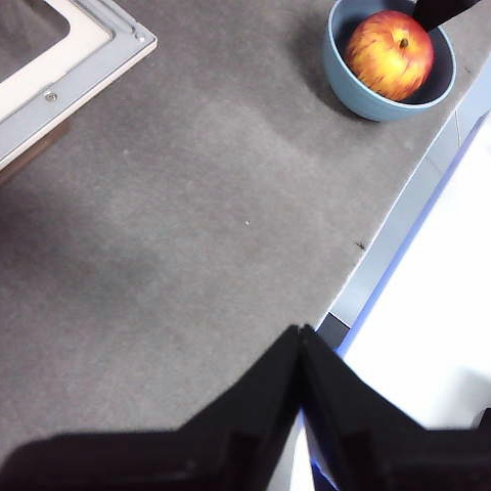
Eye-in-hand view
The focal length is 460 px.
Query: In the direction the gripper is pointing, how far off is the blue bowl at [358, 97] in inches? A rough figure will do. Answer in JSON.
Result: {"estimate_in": 12}
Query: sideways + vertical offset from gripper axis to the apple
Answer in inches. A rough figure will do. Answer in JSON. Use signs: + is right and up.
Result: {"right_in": 3, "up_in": 3}
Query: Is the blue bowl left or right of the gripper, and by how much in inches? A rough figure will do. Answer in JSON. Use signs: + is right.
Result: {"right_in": 2}
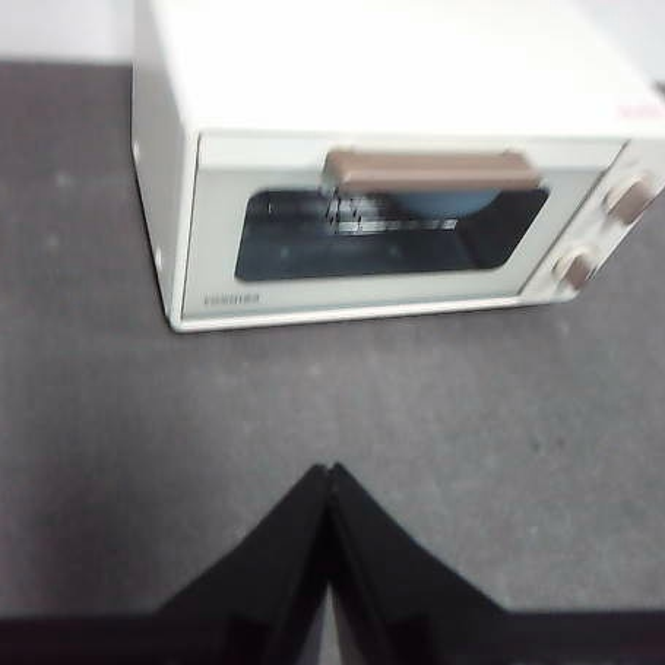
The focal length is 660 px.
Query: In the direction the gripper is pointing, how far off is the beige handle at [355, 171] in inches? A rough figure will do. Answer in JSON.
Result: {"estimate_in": 11}
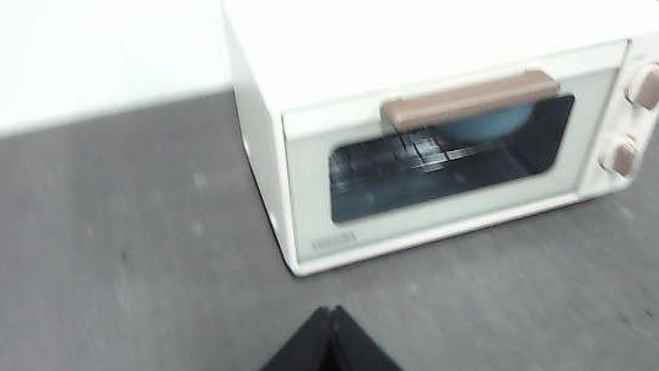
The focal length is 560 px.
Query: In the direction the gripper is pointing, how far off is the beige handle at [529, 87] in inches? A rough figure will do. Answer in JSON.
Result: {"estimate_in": 12}
